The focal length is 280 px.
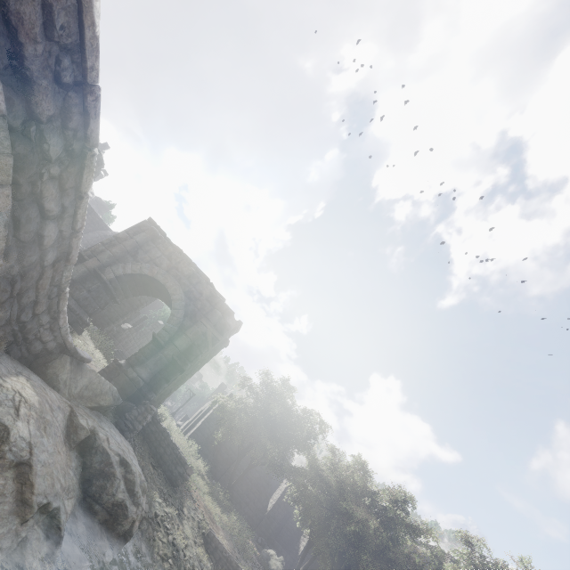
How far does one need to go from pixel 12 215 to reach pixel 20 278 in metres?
1.28

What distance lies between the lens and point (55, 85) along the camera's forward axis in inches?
104

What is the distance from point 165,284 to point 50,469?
32.8ft

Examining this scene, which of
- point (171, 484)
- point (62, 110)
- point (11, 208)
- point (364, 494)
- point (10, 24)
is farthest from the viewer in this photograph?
point (364, 494)

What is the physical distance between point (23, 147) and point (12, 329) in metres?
3.62

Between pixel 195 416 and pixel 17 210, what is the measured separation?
37992 millimetres

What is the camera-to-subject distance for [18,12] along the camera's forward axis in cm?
212

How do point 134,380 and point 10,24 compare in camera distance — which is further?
point 134,380

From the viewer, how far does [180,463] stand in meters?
11.4

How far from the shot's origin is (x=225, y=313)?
14414mm

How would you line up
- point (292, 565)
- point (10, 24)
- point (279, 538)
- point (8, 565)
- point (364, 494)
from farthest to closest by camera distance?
point (279, 538)
point (292, 565)
point (364, 494)
point (8, 565)
point (10, 24)

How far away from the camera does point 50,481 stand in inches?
185

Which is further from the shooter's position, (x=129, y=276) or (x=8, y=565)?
(x=129, y=276)

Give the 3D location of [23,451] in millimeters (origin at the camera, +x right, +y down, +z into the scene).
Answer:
(-3930, 2497, 4285)

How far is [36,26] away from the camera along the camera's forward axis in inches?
88.4

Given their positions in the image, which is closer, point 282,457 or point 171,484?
point 171,484

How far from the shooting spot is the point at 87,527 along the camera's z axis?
19.6 ft

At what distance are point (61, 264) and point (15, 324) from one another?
4.82 ft

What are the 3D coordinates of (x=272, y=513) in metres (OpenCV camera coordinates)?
(-1.10, 20.94, 26.12)

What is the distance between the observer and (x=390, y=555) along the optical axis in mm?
13516

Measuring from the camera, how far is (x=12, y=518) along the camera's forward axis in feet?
13.1

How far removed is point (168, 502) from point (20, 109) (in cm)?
1190

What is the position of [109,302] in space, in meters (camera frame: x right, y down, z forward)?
(-9.31, 0.92, 15.16)
